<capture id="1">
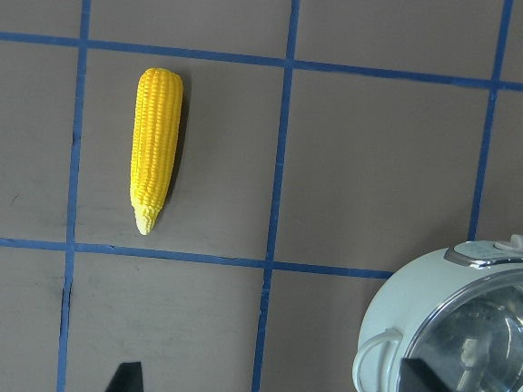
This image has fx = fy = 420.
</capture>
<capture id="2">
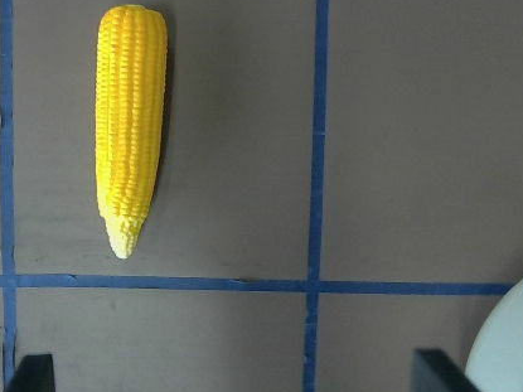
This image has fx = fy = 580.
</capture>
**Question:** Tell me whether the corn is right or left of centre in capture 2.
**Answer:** left

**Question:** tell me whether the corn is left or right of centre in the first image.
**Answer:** left

